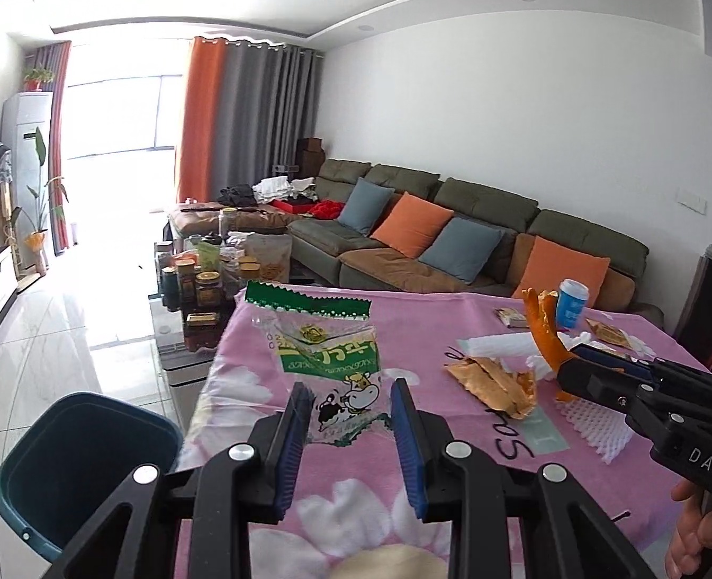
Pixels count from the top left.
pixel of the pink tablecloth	(249, 368)
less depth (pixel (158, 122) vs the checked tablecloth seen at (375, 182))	not in view
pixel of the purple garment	not visible
